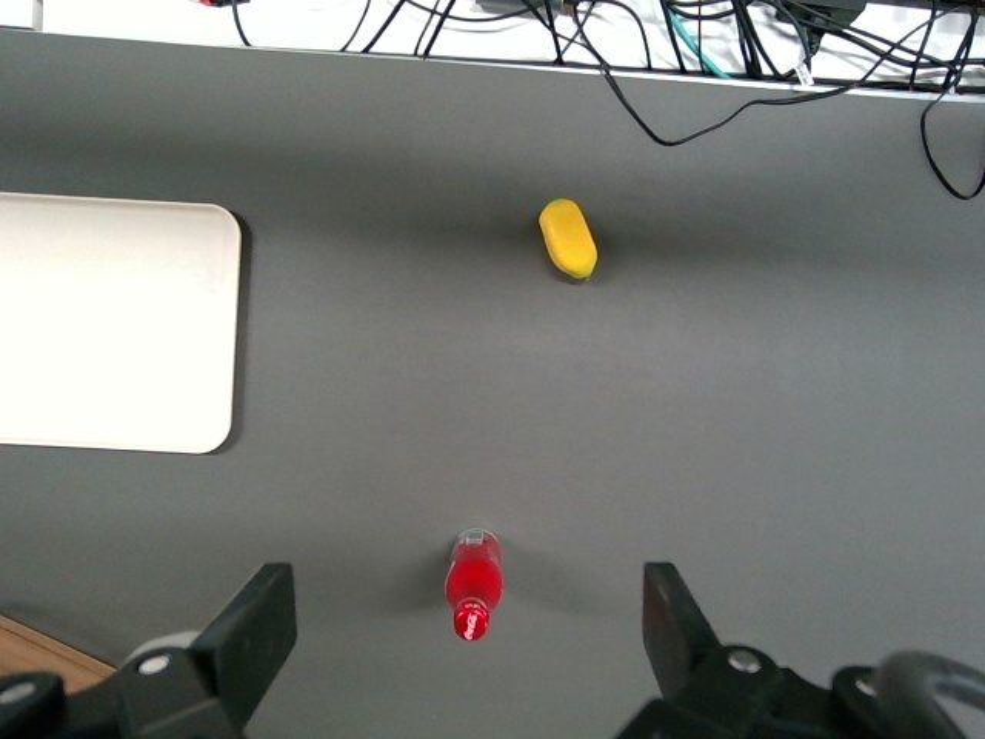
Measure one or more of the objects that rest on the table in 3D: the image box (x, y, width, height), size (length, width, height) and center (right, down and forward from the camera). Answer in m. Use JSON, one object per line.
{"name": "red bottle", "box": [445, 530, 58, 110], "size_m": [0.047, 0.038, 0.188], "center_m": [-0.015, 0.190, 0.556]}

